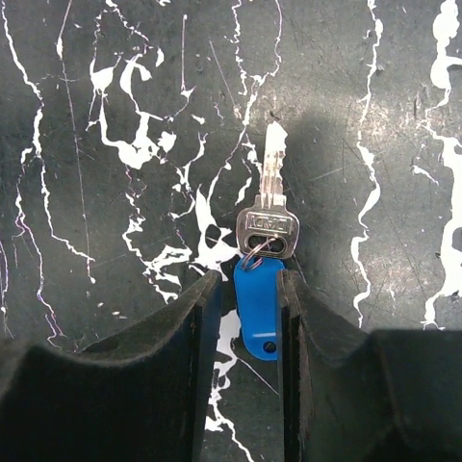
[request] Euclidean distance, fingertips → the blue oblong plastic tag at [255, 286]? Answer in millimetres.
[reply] 5 millimetres
